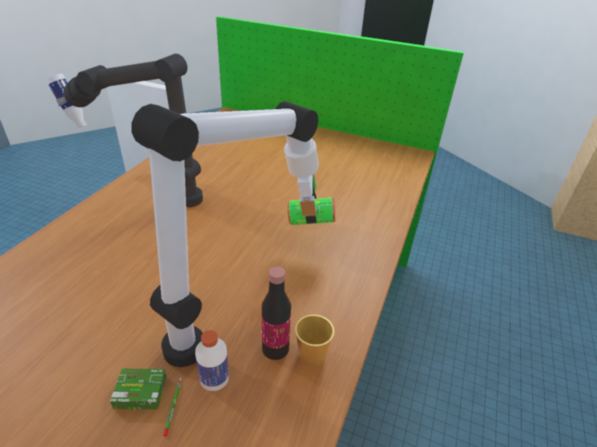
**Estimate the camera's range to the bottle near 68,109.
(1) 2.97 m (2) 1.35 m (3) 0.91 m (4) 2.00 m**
2

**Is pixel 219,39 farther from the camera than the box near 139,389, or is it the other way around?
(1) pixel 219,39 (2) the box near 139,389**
1

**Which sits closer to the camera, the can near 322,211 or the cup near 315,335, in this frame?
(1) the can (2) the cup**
2

